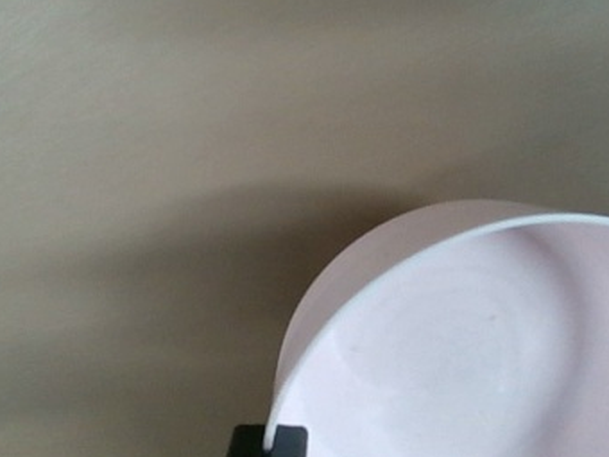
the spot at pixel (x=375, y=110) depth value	0.209 meters
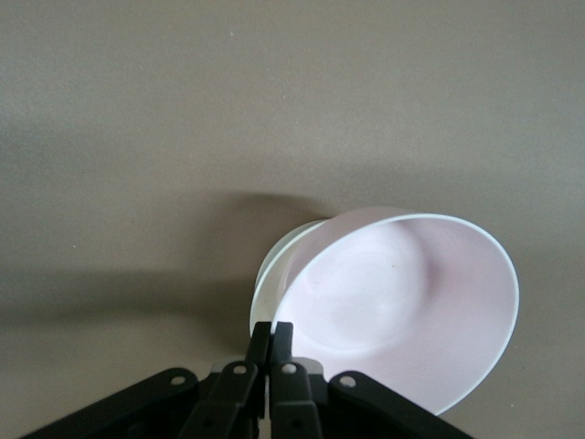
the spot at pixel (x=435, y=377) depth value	0.188 meters
